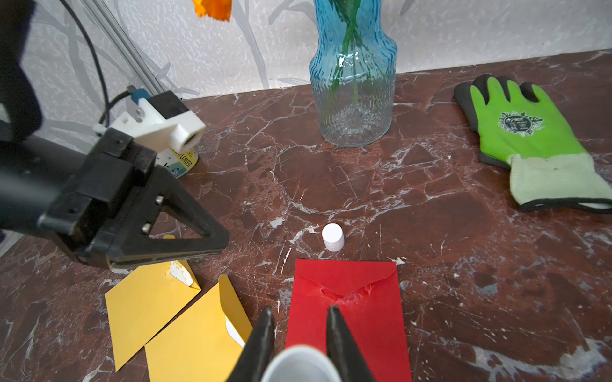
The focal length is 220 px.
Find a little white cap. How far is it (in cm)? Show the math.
Location: (332, 236)
Opposite edges: (329, 224), (338, 250)
Span in pixels = √((338 − 329)² + (250 − 224)²) = 28 px
Actual span ≈ 3.0 cm
Depth = focal length × actual span / span in pixels = 220 × 3.0 / 28 = 23.6 cm
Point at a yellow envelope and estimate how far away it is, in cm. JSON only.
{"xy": [145, 307], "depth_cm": 27.0}
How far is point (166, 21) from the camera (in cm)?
55.3
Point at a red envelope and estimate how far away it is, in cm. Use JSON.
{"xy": [379, 318], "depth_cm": 20.1}
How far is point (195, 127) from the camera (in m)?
0.208
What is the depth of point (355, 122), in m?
0.322
